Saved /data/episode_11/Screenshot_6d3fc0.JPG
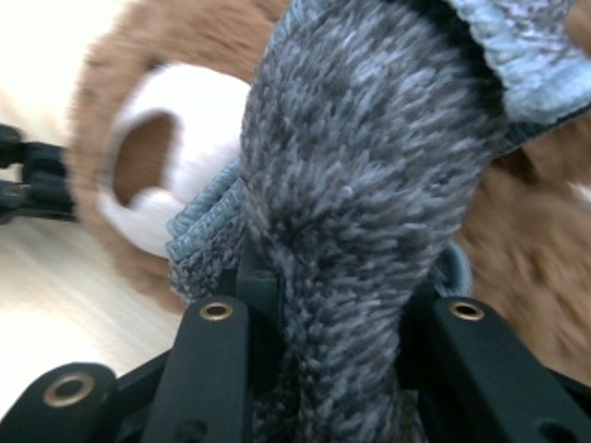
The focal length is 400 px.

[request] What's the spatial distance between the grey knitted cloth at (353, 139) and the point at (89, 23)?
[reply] roughly 284mm
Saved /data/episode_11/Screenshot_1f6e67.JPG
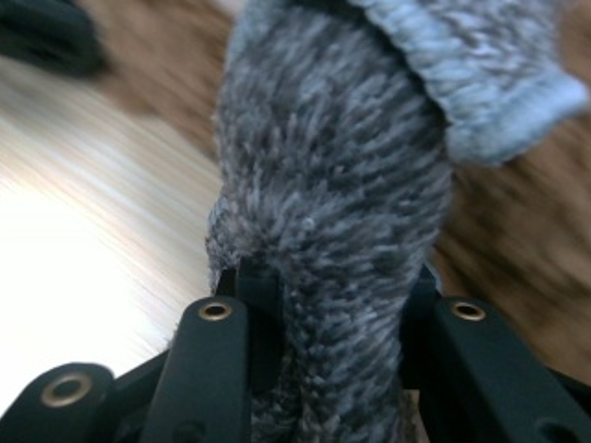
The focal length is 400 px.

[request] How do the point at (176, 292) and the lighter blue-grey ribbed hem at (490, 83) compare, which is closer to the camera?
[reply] The lighter blue-grey ribbed hem at (490, 83).
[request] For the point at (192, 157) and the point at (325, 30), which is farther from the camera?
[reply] The more distant is the point at (192, 157).
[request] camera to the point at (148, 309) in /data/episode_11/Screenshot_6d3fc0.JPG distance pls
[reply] Close to 191mm.
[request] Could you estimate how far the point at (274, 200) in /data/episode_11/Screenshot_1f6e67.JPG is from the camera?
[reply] It's roughly 70mm from the lens.
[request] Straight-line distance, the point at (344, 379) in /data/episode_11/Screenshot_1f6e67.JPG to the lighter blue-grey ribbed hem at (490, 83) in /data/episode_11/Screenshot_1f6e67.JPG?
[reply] Looks like 53mm.
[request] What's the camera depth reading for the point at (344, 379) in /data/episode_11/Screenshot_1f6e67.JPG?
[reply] The depth is 72mm.
